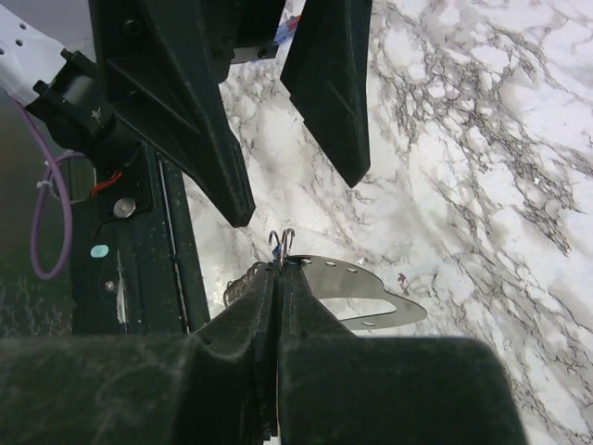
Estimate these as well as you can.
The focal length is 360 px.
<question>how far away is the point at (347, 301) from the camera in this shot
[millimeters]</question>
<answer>It's roughly 383 mm from the lens.</answer>
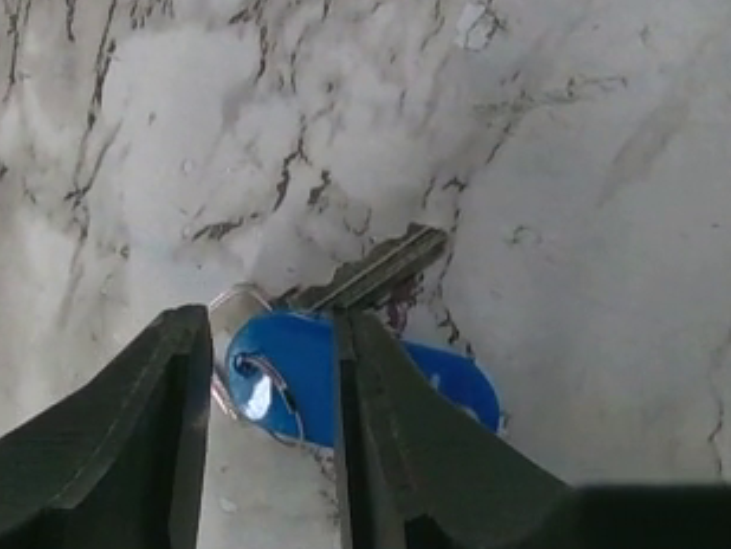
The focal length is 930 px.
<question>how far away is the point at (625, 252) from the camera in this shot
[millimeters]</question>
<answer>It's roughly 150 mm from the lens.</answer>
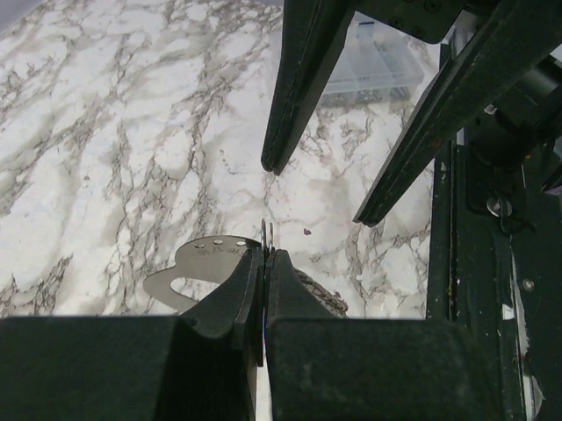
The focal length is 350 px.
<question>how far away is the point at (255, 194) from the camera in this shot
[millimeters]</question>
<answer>It's roughly 416 mm from the lens.</answer>
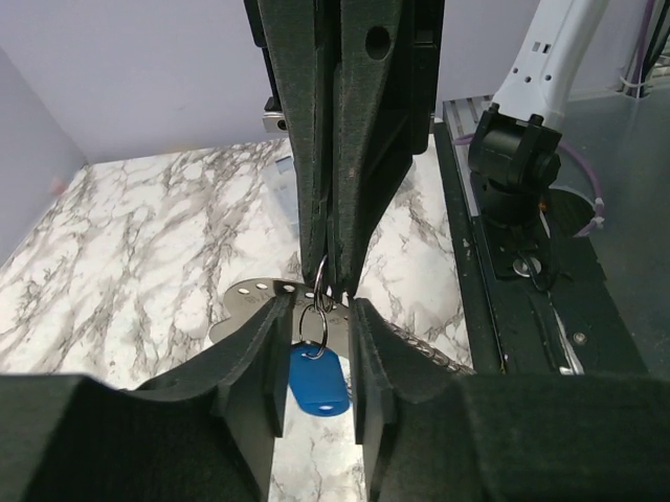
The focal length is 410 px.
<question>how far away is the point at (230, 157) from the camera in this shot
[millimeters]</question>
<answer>It's roughly 756 mm from the lens.</answer>
